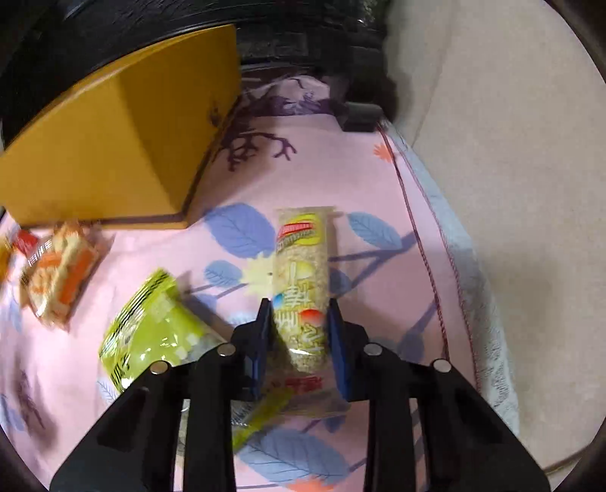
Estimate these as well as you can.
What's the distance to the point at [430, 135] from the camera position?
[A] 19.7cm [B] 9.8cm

[A]

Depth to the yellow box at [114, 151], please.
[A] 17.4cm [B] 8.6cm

[B]

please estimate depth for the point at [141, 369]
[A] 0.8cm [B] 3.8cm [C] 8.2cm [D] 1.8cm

[C]

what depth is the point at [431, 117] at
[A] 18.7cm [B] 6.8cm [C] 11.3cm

[A]

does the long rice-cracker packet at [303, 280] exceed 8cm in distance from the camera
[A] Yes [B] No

[A]

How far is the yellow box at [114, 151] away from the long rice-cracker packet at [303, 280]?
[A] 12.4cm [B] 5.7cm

[A]

